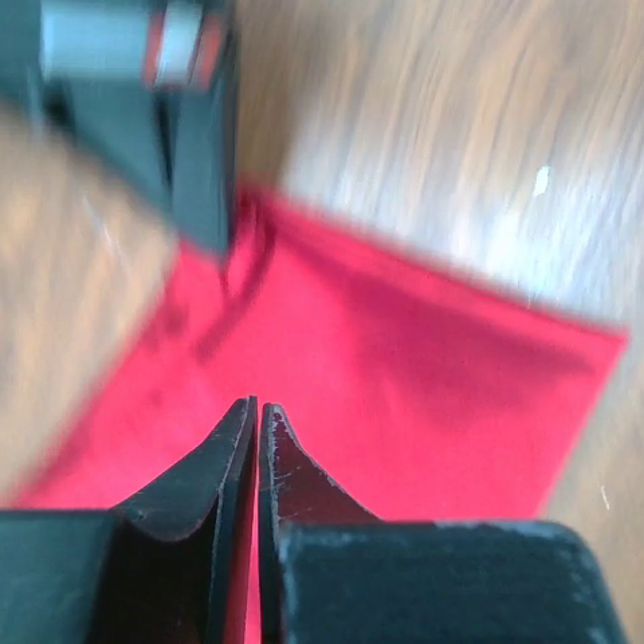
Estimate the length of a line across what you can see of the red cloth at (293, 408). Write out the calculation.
True span: about 18.8 cm
Edge pixels: (135, 345), (538, 507)
Span in the image = sqrt((538 - 135)^2 + (507 - 345)^2) = 434 px
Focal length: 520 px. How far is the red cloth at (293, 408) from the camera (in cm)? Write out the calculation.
Distance from the camera = focal length * true span / span in the image = 520 * 18.8 / 434 = 22.5 cm
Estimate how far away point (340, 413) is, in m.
0.227
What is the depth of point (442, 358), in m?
0.218
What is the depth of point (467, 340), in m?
0.217
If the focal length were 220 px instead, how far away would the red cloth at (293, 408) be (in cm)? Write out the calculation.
Distance from the camera = focal length * true span / span in the image = 220 * 18.8 / 434 = 9.5 cm
